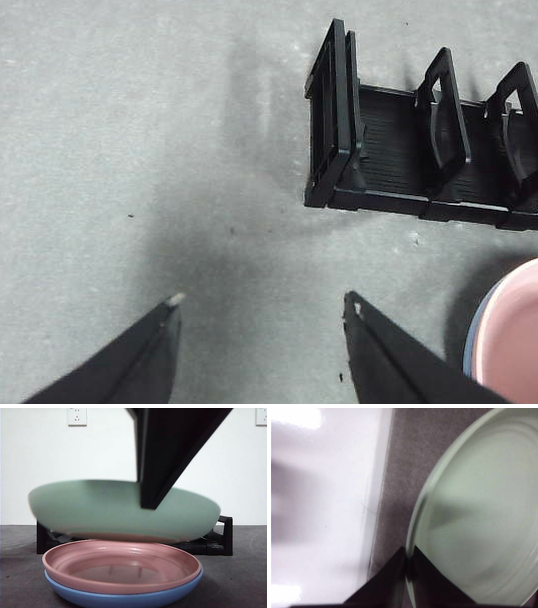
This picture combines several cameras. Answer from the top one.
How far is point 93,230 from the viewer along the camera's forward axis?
0.32 meters

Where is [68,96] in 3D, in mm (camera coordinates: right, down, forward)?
(-157, -83, 359)

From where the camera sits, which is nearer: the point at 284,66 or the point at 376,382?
the point at 376,382

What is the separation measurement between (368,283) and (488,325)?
0.08 meters

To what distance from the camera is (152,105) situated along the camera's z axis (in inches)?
14.60

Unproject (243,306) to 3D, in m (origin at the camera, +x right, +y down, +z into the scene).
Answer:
(-0.018, 0.071, 0.313)

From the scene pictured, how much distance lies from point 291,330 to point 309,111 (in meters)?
0.19

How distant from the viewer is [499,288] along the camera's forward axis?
0.32 metres

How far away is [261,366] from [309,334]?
0.129 ft

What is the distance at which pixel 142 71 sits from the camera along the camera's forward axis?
1.260 feet

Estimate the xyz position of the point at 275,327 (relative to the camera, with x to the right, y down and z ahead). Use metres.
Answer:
(0.004, 0.085, 0.311)

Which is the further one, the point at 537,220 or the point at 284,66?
the point at 284,66

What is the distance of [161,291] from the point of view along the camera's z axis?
30.7 centimetres

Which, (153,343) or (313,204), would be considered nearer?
(153,343)

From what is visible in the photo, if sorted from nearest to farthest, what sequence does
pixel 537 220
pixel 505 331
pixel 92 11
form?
pixel 505 331 → pixel 537 220 → pixel 92 11

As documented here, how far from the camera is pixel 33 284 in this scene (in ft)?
0.96

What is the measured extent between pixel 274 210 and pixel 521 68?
8.81 inches

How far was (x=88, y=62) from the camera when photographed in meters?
0.38

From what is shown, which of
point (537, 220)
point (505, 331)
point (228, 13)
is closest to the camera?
point (505, 331)

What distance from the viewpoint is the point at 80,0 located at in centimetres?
40.5

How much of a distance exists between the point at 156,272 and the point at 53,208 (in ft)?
0.28

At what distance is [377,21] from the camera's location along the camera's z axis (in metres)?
0.47

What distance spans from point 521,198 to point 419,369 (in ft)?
1.05
